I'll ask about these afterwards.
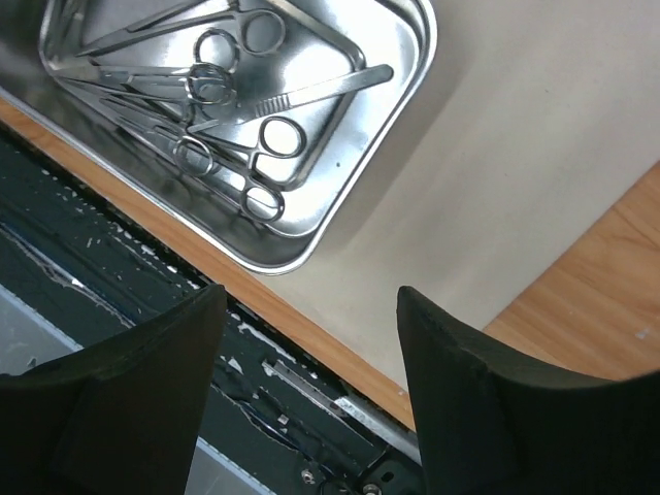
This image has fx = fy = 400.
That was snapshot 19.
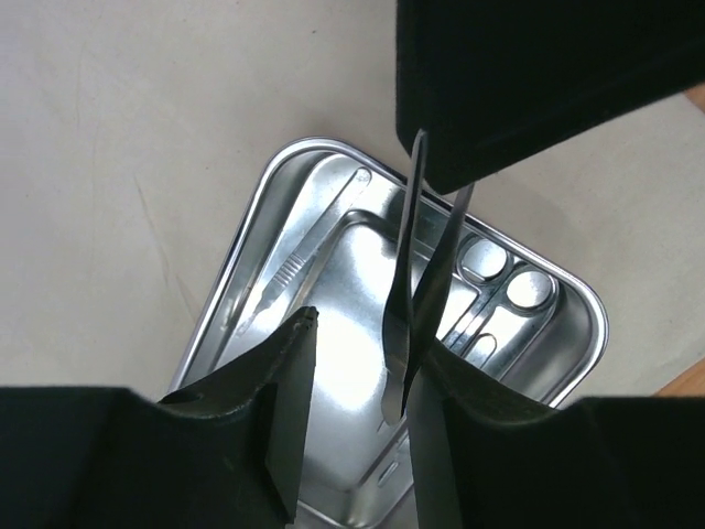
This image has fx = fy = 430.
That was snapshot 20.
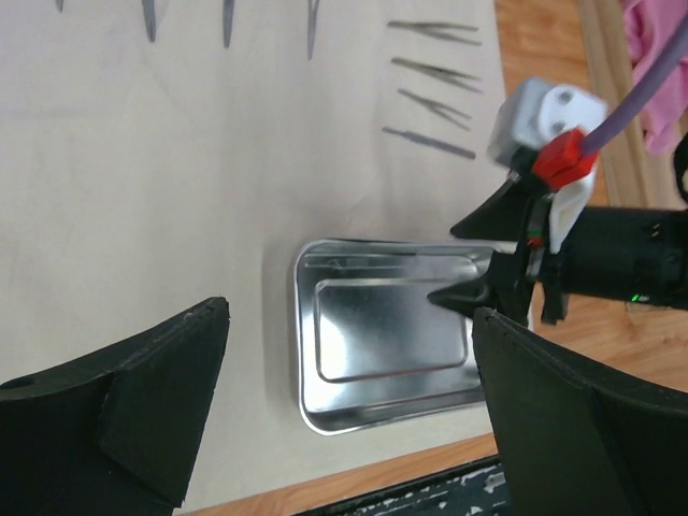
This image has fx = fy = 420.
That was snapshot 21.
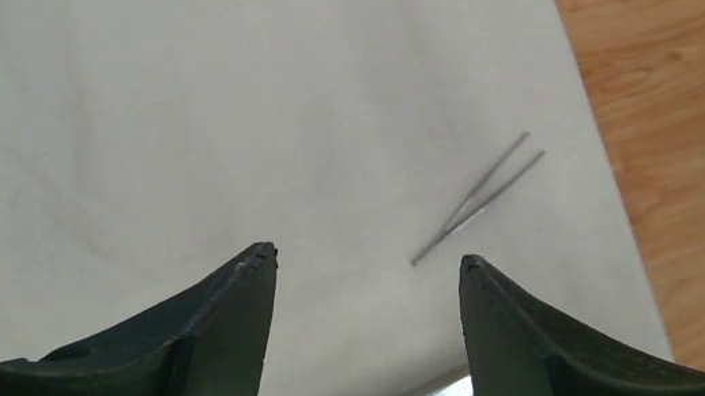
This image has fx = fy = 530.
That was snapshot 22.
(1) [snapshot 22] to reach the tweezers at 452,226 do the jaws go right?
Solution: Yes.
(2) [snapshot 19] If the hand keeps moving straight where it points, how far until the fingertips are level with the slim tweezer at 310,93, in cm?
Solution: Around 13.4 centimeters.
